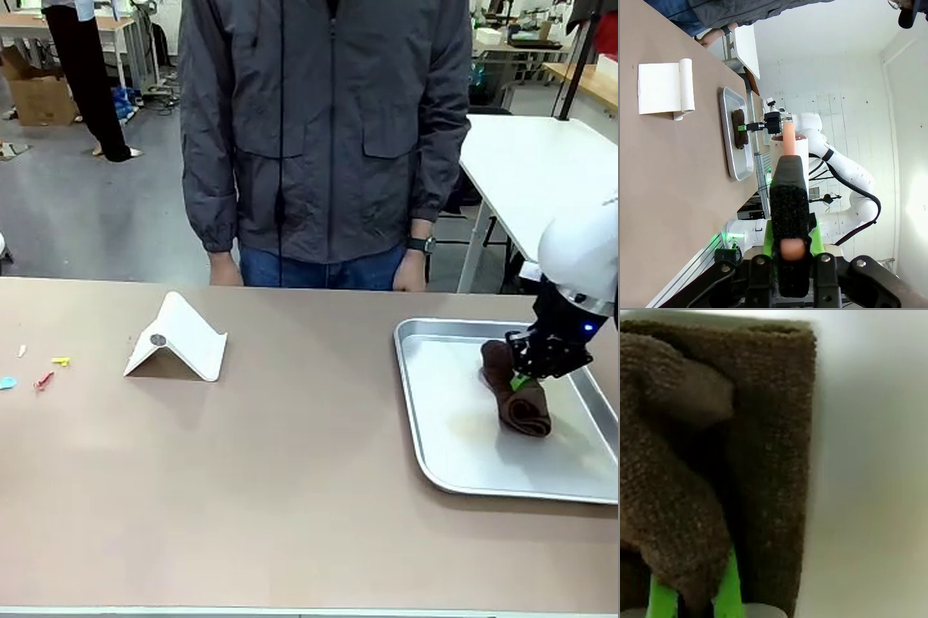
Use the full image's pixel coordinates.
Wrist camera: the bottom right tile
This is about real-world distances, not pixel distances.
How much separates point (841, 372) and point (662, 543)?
0.07 metres

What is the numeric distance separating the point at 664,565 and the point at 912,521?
0.254 ft

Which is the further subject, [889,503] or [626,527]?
[889,503]

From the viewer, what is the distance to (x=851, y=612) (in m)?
0.17

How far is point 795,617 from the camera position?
0.556 ft

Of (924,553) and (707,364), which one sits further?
(924,553)

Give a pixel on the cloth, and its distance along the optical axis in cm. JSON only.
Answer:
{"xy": [645, 453], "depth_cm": 11.5}

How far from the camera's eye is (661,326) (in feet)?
0.43

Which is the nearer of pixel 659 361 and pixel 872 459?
pixel 659 361

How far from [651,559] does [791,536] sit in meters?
0.04

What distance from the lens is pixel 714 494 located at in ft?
0.41

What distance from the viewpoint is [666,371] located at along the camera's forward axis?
11.8 centimetres

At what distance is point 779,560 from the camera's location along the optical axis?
0.14 meters

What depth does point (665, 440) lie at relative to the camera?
0.12 metres

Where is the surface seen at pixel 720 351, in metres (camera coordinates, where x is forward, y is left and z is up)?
(0.127, 0.013, 0.028)

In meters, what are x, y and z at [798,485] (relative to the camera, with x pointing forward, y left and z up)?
(0.136, -0.006, -0.006)

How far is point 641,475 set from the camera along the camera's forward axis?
0.12m
